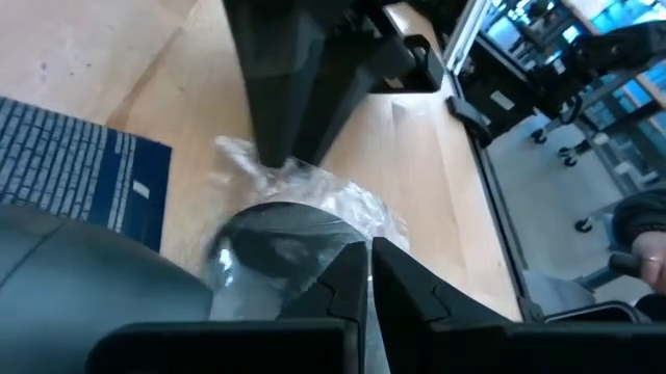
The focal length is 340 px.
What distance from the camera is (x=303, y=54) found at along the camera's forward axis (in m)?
0.12

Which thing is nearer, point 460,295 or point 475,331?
point 475,331

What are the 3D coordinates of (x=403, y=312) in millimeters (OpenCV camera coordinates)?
(15, 27, 74)

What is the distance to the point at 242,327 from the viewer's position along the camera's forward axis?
3.6 cm

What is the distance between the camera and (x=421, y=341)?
63 mm

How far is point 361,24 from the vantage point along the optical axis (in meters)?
0.14

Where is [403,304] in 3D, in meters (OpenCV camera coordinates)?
(0.015, 0.025, 0.073)

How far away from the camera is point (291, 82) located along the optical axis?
117 mm

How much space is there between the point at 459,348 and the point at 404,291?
24 millimetres

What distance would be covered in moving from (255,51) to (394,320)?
98 millimetres

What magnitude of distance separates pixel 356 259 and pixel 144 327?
0.06 m

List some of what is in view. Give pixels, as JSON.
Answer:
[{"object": "dark puff", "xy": [277, 234]}]

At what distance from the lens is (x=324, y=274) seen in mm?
79

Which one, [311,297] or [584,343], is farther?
[311,297]

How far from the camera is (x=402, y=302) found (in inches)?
2.92

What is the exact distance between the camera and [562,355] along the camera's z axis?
0.04 m

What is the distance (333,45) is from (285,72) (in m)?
0.03
